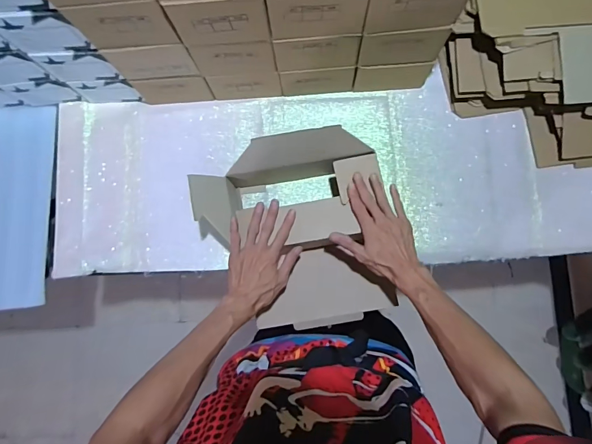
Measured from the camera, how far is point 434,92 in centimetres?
77.6

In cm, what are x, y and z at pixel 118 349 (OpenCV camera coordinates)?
(-74.3, 53.5, 157.3)

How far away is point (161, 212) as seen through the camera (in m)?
0.792

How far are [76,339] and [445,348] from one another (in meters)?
1.556

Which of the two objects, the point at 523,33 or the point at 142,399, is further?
the point at 523,33

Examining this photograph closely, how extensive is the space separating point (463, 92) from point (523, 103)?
0.397 feet

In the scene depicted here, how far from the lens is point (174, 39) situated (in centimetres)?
57.8

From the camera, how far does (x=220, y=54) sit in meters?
0.624

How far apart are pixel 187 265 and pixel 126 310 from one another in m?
0.945

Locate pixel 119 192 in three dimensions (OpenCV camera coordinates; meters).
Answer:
(-0.363, -0.060, 0.774)

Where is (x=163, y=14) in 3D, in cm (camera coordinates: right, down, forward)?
(-18.5, -29.0, 52.6)

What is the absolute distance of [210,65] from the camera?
659mm

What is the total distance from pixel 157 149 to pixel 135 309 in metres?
0.982

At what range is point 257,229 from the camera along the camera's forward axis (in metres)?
0.648

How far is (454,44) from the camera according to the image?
73.7 centimetres

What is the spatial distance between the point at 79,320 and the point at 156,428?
1326mm

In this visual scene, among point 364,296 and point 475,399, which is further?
point 364,296

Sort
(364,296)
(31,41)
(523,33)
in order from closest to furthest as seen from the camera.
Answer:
(31,41) → (523,33) → (364,296)

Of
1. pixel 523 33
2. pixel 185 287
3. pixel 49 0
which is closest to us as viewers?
pixel 49 0

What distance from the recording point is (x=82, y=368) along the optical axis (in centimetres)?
157.4

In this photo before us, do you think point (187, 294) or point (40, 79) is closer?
point (40, 79)

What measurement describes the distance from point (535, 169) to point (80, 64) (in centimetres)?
86.9

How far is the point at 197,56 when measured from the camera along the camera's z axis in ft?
2.064
